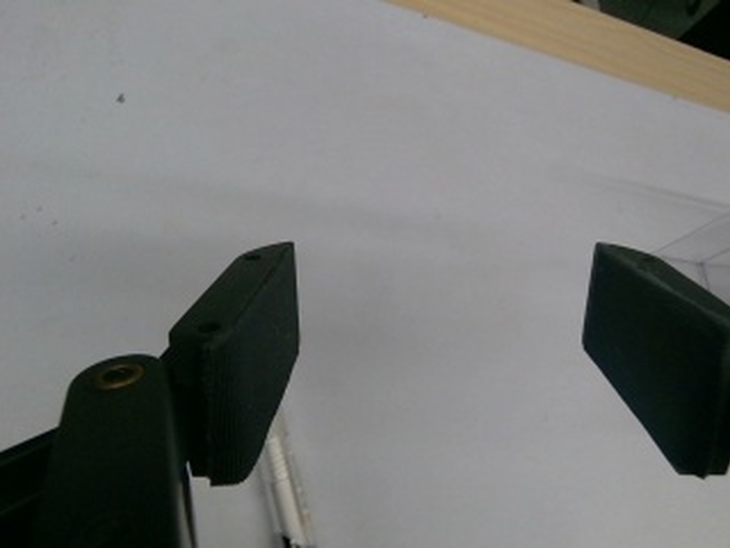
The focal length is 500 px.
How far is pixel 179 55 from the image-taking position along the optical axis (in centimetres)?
23.1

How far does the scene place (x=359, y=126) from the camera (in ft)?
0.810

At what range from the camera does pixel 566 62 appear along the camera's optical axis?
31.6 cm

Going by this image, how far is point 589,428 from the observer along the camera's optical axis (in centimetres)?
22.1

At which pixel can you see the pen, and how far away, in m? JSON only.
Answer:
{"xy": [286, 485], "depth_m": 0.172}

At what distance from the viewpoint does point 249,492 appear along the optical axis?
0.174 meters

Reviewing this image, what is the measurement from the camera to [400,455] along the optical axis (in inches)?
7.58

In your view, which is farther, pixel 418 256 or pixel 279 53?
pixel 279 53

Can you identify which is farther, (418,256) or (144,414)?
(418,256)

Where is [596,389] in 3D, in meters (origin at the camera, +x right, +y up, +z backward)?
(0.112, -0.056, -0.229)

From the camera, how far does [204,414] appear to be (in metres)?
0.074

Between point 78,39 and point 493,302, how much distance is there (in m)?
0.214

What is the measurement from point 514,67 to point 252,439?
0.942ft

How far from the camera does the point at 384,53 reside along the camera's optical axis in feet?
0.886

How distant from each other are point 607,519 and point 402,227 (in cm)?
15.9

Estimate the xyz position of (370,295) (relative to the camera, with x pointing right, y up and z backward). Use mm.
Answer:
(3, -9, -214)

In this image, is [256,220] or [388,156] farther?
[388,156]

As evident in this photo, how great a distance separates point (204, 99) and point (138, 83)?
2.7 cm
